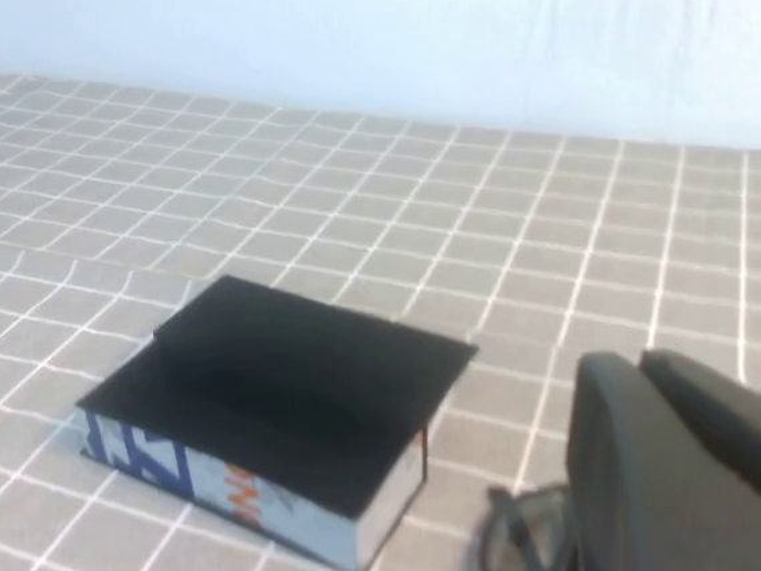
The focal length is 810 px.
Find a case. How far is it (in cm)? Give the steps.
Pixel: (279, 390)
Endpoints: (141, 349), (427, 466)
Apparent size = sqrt((427 - 141)^2 + (466 - 349)^2) = 309 px
True size: about 17.0 cm
Distance from the camera = focal length * true size / apparent size = 810 * 17.0 / 309 = 44.6 cm
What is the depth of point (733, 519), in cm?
7.3
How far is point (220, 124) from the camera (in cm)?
84.9
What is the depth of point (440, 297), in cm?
55.1
